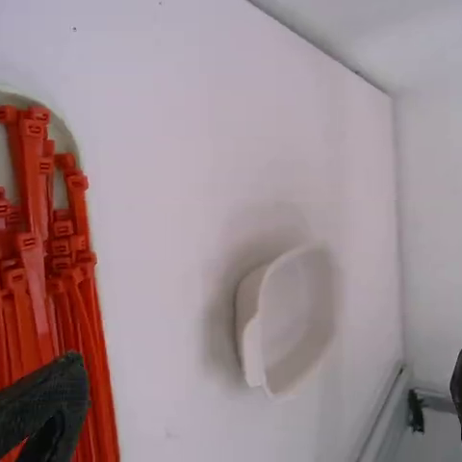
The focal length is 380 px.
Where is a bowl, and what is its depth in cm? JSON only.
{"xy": [285, 318], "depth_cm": 44.8}
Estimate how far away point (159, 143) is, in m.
0.29
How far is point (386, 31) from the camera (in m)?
0.55
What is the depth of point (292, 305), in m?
0.46
